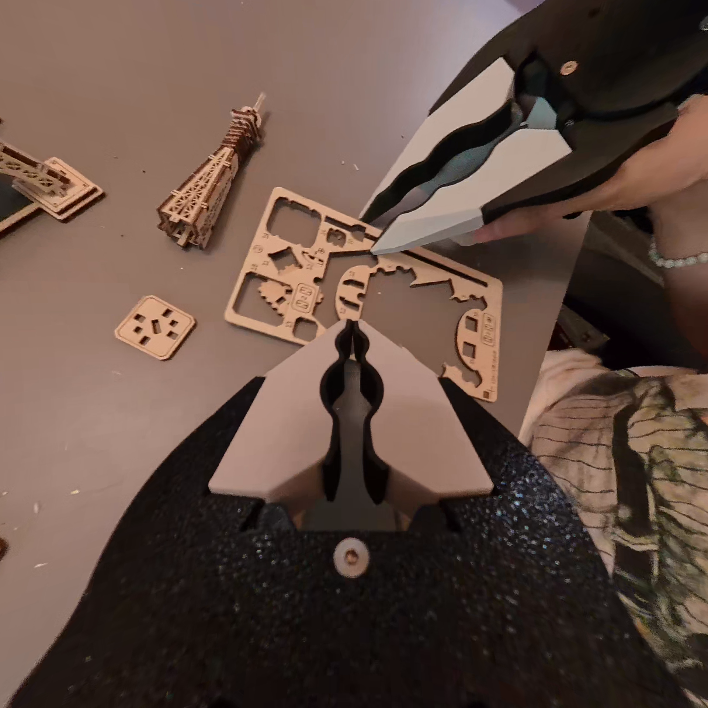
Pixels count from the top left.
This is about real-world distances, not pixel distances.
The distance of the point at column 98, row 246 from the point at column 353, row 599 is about 184 millimetres.
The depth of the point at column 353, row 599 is 45 millimetres.
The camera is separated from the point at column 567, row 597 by 49 millimetres.
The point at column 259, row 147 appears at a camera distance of 189 millimetres.
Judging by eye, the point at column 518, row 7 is 341 millimetres from the camera.
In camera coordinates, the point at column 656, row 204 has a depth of 175 millimetres.
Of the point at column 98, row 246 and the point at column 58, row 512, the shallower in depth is the point at column 58, row 512.
